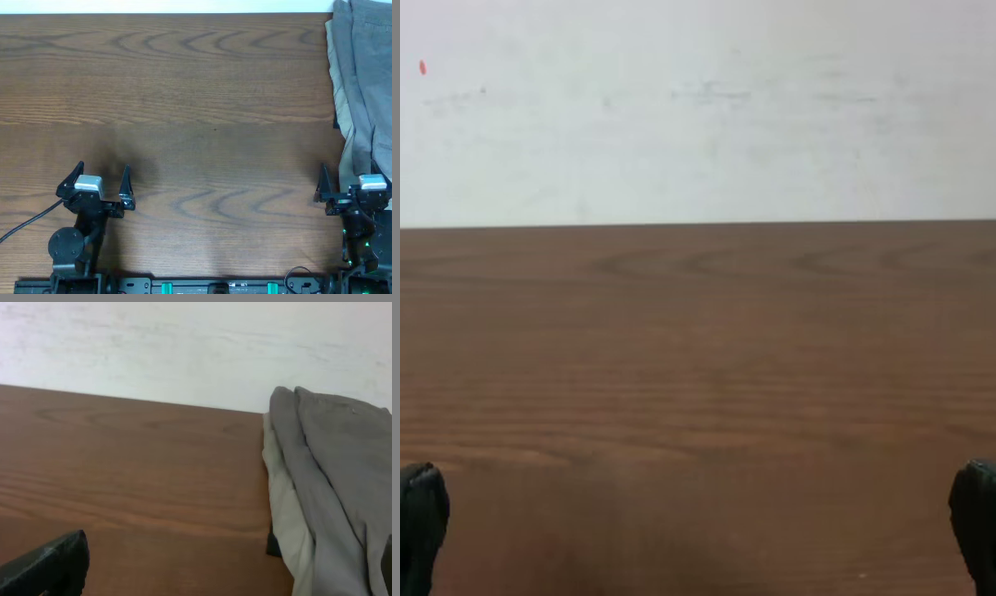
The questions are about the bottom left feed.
Query: Distance from the end of the fingers to the grey shorts at 376,486, please.
[1] 0.59 m
[2] 0.28 m
Result: [2] 0.28 m
